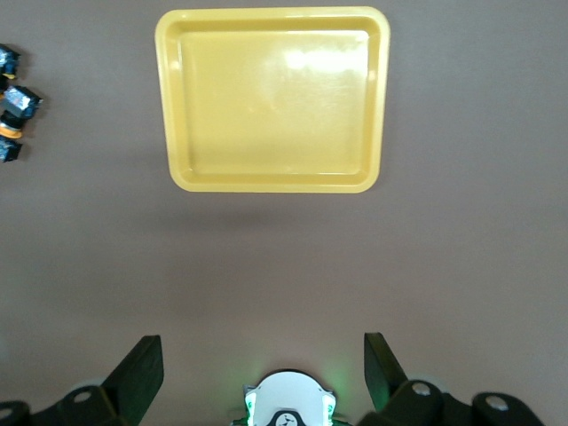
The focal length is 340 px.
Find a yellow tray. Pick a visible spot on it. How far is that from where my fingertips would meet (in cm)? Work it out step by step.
Where the fingertips would meet: pixel (263, 339), depth ~ 16.4 cm
Yellow tray: pixel (272, 92), depth ~ 53.1 cm
Ahead = object depth - fingertip depth = 53.1 - 16.4 = 36.7 cm
Right of the fingertips ~ -1.0 cm
Down from the fingertips ~ -24.8 cm
Distance = sqrt(ahead**2 + right**2 + down**2) = sqrt(36.7**2 + (-1.0)**2 + (-24.8)**2) = 44.3 cm
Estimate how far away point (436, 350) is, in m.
0.659
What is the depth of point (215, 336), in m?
0.679
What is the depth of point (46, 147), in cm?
58.1
